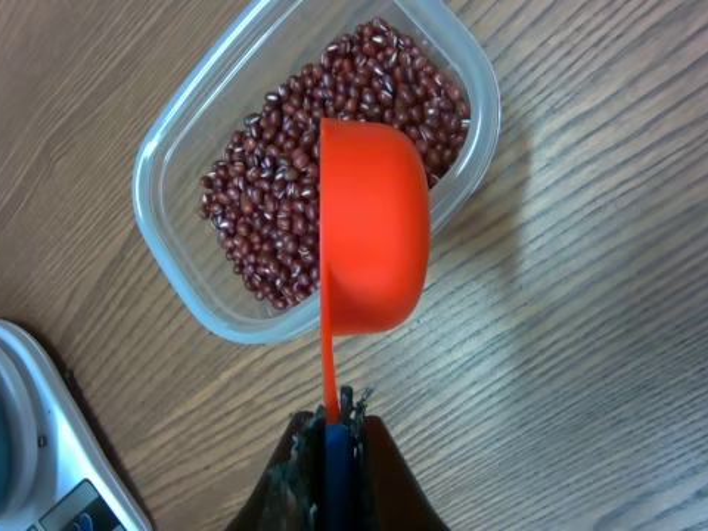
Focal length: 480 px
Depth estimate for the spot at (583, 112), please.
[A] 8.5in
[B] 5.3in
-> [A] 8.5in
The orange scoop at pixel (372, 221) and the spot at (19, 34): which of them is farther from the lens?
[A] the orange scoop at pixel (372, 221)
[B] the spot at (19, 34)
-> [B] the spot at (19, 34)
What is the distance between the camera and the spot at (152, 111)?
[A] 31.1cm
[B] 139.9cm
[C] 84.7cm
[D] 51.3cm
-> [A] 31.1cm
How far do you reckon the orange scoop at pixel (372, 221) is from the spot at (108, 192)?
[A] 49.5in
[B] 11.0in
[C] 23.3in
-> [B] 11.0in
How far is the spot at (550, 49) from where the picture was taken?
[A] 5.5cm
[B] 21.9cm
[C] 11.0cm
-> [B] 21.9cm
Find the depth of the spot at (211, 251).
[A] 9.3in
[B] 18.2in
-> [A] 9.3in
